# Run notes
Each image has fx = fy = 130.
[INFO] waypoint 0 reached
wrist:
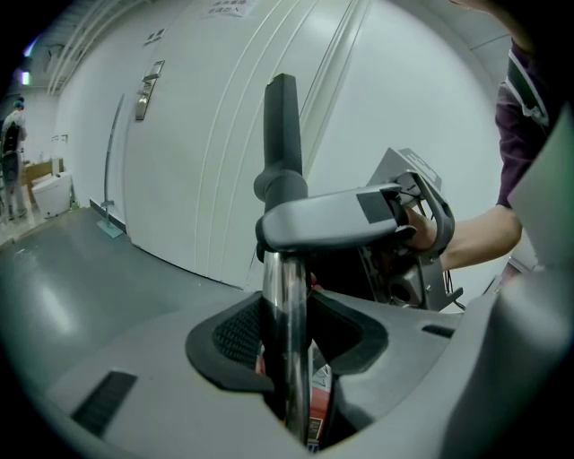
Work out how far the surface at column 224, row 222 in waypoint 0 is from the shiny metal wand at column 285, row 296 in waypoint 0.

About 55.4 centimetres

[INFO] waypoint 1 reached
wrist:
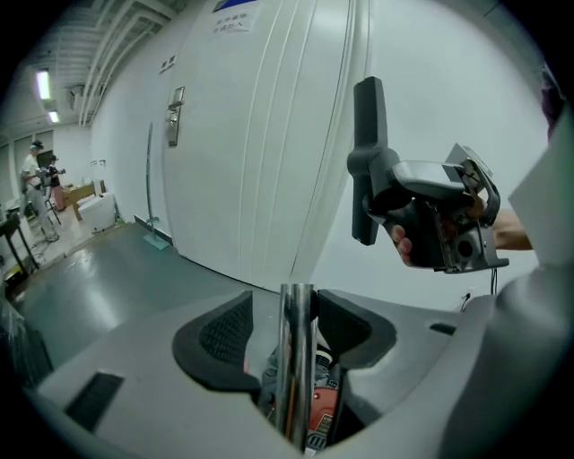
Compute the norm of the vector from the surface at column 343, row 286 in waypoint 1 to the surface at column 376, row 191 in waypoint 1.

About 68.6 centimetres

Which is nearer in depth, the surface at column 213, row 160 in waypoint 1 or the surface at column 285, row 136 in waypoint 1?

The surface at column 285, row 136 in waypoint 1

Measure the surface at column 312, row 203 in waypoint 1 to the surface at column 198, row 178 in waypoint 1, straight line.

About 57.4 centimetres

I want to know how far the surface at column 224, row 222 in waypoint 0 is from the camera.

About 56.9 centimetres

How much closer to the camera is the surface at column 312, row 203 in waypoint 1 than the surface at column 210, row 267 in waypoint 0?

13.1 centimetres

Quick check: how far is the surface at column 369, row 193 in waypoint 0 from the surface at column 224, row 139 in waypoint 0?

About 56.5 centimetres

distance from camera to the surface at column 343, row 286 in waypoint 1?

About 66.8 centimetres

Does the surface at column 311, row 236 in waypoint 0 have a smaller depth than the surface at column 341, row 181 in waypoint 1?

Yes

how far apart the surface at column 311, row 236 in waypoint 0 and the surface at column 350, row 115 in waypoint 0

About 60.5 centimetres

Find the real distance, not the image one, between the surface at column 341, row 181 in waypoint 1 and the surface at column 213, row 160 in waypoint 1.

About 56.8 centimetres

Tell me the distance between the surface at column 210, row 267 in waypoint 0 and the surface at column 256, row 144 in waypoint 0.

About 64.2 centimetres

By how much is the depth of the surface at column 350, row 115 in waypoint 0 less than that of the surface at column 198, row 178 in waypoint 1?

19.0 centimetres

